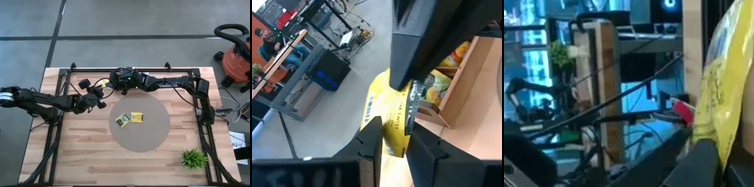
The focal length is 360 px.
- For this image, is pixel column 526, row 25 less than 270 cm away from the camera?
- no
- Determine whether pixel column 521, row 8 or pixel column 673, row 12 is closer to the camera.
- pixel column 673, row 12
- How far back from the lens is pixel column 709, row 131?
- approx. 10 cm
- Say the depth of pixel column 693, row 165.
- approx. 8 cm
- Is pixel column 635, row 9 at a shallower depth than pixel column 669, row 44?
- no
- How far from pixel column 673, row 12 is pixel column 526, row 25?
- approx. 239 cm
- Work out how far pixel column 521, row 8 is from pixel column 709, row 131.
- approx. 422 cm
